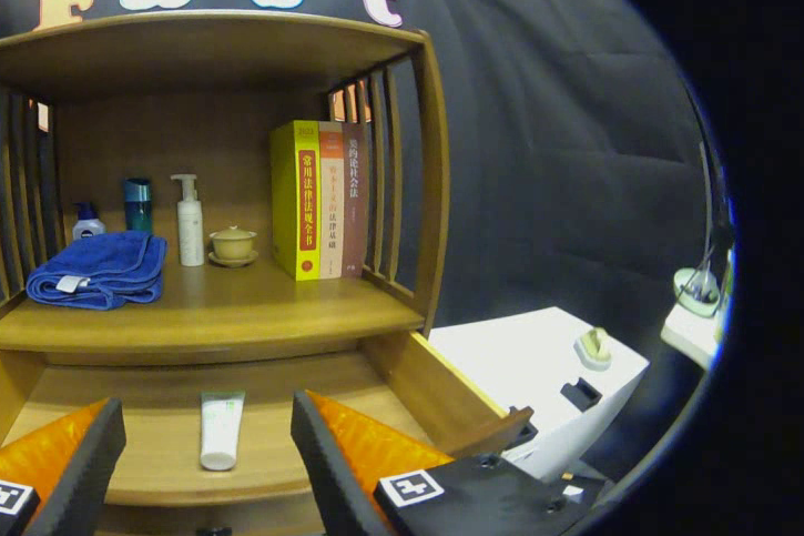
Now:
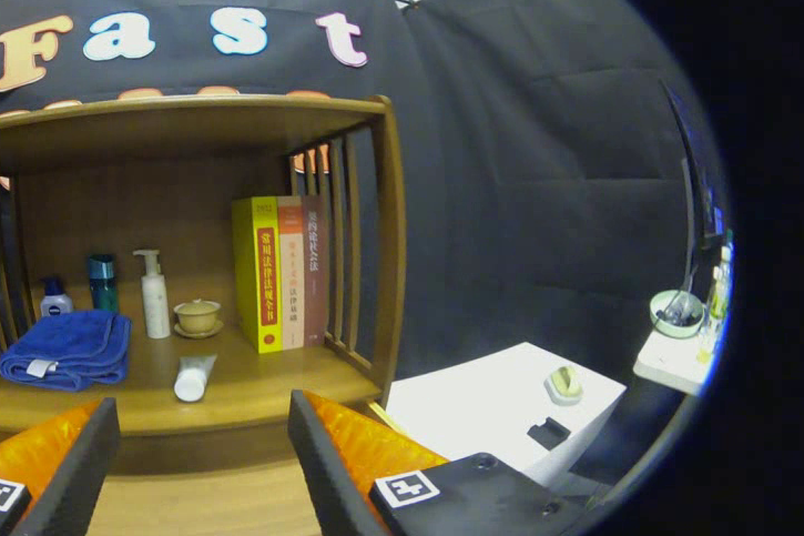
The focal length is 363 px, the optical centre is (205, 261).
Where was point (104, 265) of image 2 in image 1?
[141, 188]
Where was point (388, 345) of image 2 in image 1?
[431, 274]
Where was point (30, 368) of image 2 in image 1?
[60, 285]
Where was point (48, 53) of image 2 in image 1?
[84, 4]
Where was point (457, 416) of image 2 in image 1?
[494, 366]
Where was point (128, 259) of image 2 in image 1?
[164, 185]
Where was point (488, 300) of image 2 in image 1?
[517, 264]
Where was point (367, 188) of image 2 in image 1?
[403, 137]
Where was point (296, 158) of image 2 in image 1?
[335, 95]
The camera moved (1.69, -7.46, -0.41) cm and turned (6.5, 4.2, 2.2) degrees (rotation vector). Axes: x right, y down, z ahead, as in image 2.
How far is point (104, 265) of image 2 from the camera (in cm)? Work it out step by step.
Match in image 1: (141, 188)
Lens distortion: too large to triangulate
Estimated depth ~ 63.9 cm
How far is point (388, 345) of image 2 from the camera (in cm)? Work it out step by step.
Match in image 1: (431, 274)
Lens distortion: too large to triangulate
Estimated depth ~ 37.5 cm
